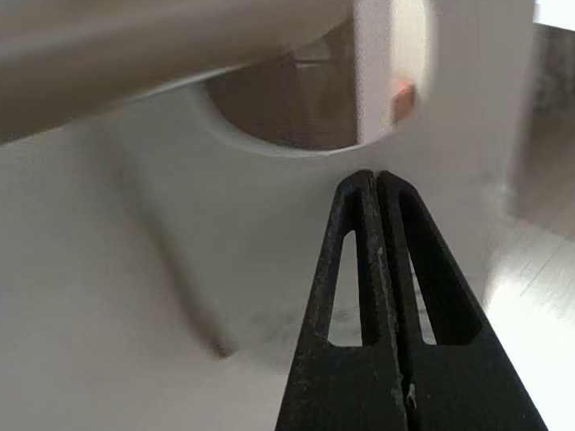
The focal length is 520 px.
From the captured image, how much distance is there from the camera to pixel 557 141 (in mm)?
1623

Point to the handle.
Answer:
(80,33)

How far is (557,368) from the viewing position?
3.508 ft

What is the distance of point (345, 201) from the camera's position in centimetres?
12.4

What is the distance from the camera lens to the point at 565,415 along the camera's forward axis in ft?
3.267

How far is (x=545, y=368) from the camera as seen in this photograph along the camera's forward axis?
1.074 m

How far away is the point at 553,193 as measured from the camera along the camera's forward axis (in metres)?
1.454
